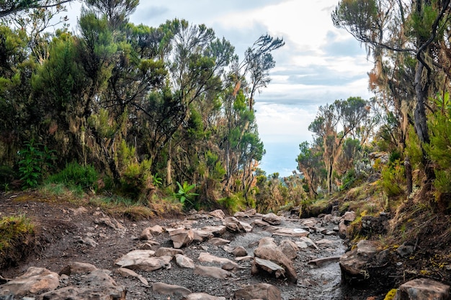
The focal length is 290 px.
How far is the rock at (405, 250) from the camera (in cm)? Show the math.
Opposite edges: (396, 250), (414, 250)
Real size ≈ 21.1 cm
Apparent size = 414 - 396 = 18 px
Depth = focal length * real size / apparent size = 290 * 21.1 / 18 = 339.9 cm
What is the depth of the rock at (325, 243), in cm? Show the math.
Opposite edges: (315, 242), (333, 243)
Real size ≈ 39.6 cm
Apparent size = sqrt((333 - 315)^2 + (243 - 242)^2) = 18 px
Depth = focal length * real size / apparent size = 290 * 39.6 / 18 = 638.0 cm
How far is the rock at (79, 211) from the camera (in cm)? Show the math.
Opposite edges: (71, 212), (86, 209)
Real size ≈ 34.1 cm
Apparent size = sqrt((86 - 71)^2 + (212 - 209)^2) = 15 px
Depth = focal length * real size / apparent size = 290 * 34.1 / 15 = 659.3 cm
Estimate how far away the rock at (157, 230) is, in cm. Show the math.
Opposite edges: (149, 229), (163, 229)
Real size ≈ 31.9 cm
Apparent size = 163 - 149 = 14 px
Depth = focal length * real size / apparent size = 290 * 31.9 / 14 = 660.8 cm
